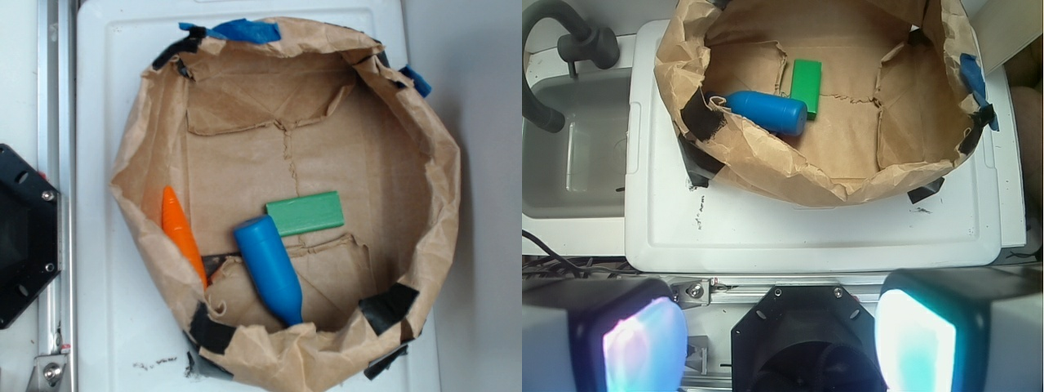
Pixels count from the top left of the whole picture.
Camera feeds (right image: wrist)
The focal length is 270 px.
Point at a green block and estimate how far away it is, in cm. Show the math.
Position in the image: (807, 86)
Endpoints: (791, 88), (819, 91)
Size in the image = √((819 - 791)² + (91 - 88)²) = 28 px
Real size ≈ 3.0 cm
Distance from the camera = focal length × real size / size in the image = 270 × 3.0 / 28 = 28.9 cm
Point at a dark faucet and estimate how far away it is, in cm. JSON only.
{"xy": [602, 48], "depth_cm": 30.6}
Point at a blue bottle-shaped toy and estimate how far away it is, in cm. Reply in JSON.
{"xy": [768, 111], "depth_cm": 25.8}
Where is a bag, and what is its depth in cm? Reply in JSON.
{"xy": [791, 167], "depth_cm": 16.8}
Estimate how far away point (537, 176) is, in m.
0.343
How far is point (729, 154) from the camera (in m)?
0.180
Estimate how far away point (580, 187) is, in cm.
35.5
